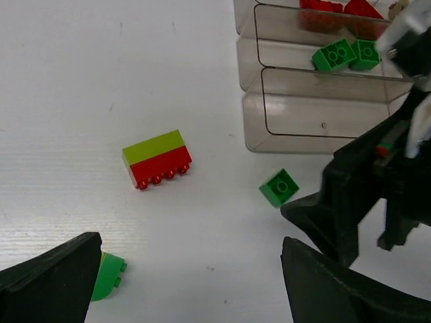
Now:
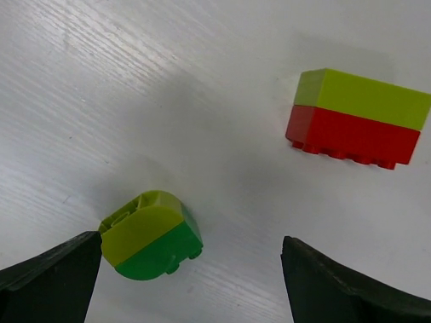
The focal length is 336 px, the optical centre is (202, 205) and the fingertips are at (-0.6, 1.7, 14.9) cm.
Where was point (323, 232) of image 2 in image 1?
[190, 219]
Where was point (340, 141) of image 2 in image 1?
[153, 172]
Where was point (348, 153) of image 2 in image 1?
[161, 174]
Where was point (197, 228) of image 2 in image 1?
[114, 252]
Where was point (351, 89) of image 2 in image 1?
[140, 149]
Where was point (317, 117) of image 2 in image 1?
[134, 169]
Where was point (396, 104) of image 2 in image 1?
[164, 142]
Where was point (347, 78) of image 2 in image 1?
[134, 146]
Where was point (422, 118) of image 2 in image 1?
[180, 139]
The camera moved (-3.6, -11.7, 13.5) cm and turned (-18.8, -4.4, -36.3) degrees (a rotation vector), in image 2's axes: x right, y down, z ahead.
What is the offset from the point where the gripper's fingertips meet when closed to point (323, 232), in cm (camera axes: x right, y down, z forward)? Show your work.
Match in image 1: (190, 219)
Lens distortion: small
Without the rotation = (190, 219) rotated by (18.8, 4.4, 36.3) degrees = (243, 111)
Shift in y = 111 - 232 = -121 px
Pixels from centre = 111 - 205 = -94 px
Depth = (focal length * move down - pixels from centre * move ahead) / shift = (336 * (-11.7) - (-94) * 13.5) / (-121) = (-3931.2 - (-1269)) / (-121) = -2662.2 / (-121) = 22.0 cm
Right of the camera = (x - centre x) * depth / focal length = (323 - 202) * 22.0 / 336 = 7.9 cm
Down from the camera = (y - centre y) * depth / focal length = (232 - 205) * 22.0 / 336 = 1.8 cm
Offset = (right, down, depth) - fingertips = (7.9, 1.8, 22.0) - (-0.6, 1.7, 14.9) = (8.5, 0.1, 7.1) cm
Between the fingers? no
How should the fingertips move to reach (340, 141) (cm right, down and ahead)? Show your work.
Match in image 1: (153, 172)
Lens distortion: small
Without the rotation = (153, 172) rotated by (18.8, 4.4, 36.3) degrees = (242, 43)
Shift in x = 242 - 340 = -98 px
Pixels from centre = 242 - 202 = 40 px
Depth = (focal length * move right - pixels from centre * move ahead) / shift = (336 * (-3.6) - 40 * 13.5) / (-98) = (-1209.6 - 540) / (-98) = -1749.6 / (-98) = 17.9 cm
Right of the camera = (x - centre x) * depth / focal length = (340 - 202) * 17.9 / 336 = 7.4 cm
Down from the camera = (y - centre y) * depth / focal length = (141 - 205) * 17.9 / 336 = -3.4 cm
Offset = (right, down, depth) - fingertips = (7.4, -3.4, 17.9) - (-0.6, 1.7, 14.9) = (8.0, -5.1, 3.0) cm
Between the fingers? no
